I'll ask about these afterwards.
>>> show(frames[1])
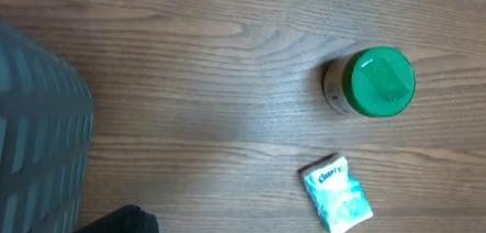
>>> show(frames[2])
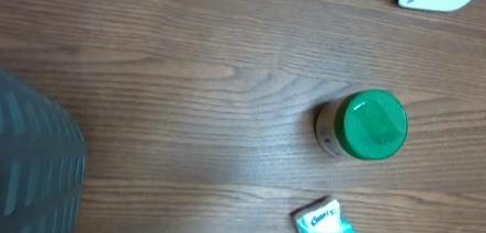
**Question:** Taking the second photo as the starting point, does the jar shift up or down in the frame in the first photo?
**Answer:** Up

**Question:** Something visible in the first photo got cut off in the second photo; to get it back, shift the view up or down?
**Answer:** Down

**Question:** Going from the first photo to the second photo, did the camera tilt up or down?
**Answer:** Up

